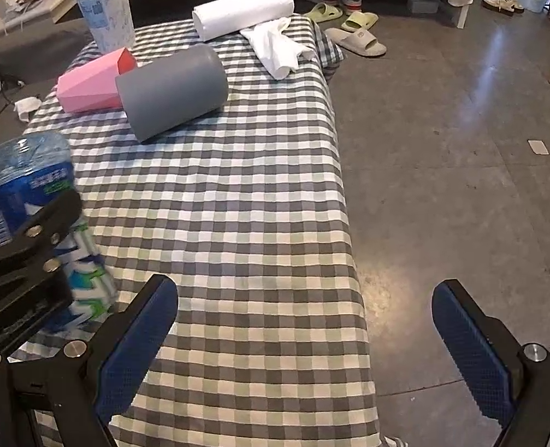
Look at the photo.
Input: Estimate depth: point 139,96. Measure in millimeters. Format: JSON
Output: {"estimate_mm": 270}
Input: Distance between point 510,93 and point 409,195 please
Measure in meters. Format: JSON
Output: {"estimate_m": 0.794}
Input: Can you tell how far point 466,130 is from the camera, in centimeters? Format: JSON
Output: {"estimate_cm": 98.0}
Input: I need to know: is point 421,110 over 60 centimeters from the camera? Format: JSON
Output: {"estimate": true}
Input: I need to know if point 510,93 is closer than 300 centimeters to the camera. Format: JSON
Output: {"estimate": true}
